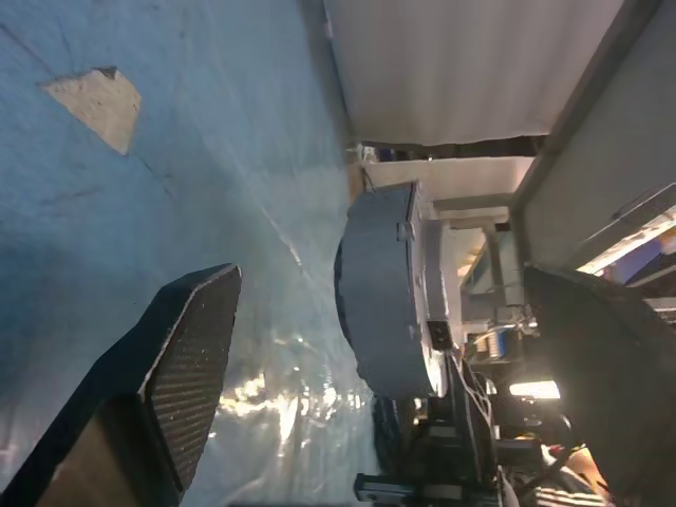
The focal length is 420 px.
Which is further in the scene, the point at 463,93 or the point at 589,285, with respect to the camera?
the point at 463,93

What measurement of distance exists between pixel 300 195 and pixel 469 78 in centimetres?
56.7

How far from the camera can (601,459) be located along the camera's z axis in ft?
0.244

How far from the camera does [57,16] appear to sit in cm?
10.2

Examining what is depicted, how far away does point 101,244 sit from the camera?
0.112 metres

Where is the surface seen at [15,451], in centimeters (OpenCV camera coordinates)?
(-6.4, 3.9, 8.1)

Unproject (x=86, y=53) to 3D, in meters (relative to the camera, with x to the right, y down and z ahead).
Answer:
(-0.068, -0.055, 0.111)

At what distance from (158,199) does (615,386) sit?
137 millimetres

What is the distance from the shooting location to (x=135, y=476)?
0.062 meters

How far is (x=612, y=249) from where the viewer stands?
696mm

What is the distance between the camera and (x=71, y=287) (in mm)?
100

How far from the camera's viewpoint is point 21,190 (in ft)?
0.289

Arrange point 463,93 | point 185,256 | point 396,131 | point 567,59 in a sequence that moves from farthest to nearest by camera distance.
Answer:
1. point 396,131
2. point 463,93
3. point 567,59
4. point 185,256

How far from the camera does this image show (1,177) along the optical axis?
84 mm

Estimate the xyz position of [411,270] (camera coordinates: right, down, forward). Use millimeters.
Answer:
(24, 5, 138)

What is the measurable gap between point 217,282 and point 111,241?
1.85 inches

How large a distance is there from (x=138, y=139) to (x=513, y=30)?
699 mm

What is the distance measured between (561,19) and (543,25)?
0.025m

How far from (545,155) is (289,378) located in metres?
0.832

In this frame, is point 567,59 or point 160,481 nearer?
point 160,481

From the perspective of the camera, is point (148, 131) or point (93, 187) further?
point (148, 131)

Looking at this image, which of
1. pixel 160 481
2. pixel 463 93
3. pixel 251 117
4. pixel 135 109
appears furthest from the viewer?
pixel 463 93

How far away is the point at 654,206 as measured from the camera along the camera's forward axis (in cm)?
55.7
